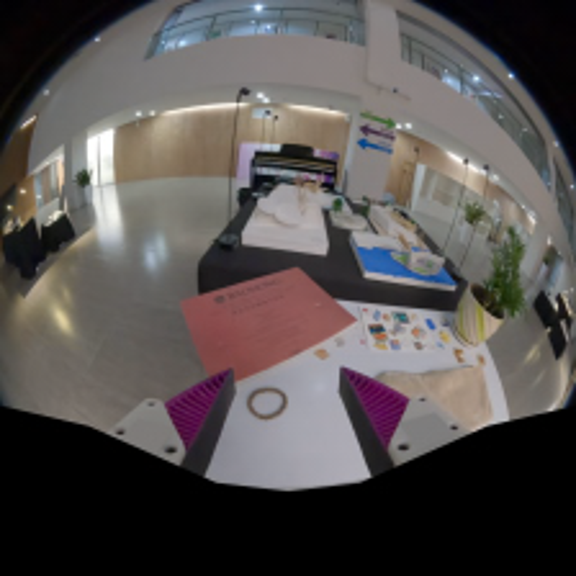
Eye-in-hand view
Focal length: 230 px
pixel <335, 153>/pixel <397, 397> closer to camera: pixel <397, 397>
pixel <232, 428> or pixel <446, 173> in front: pixel <232, 428>
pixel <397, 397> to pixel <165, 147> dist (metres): 6.24
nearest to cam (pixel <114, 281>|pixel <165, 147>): pixel <114, 281>
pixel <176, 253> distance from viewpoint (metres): 2.20
